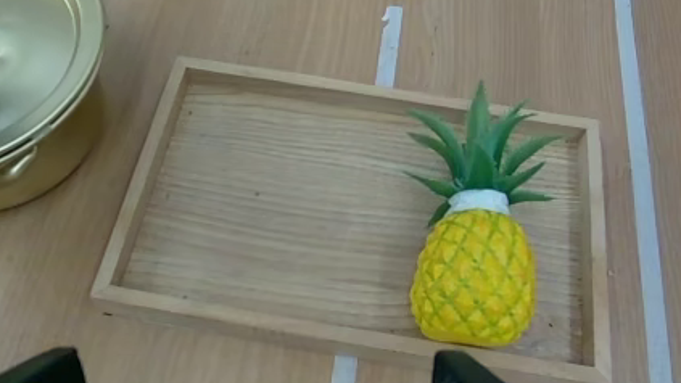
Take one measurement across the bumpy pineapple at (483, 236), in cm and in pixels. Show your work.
Physical span ≈ 13.0 cm
Edge pixels: (483, 87), (483, 345)
Span in pixels = 345 − 87 = 258 px
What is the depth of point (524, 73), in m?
0.415
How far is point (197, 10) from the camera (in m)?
0.433
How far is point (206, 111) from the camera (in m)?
0.384
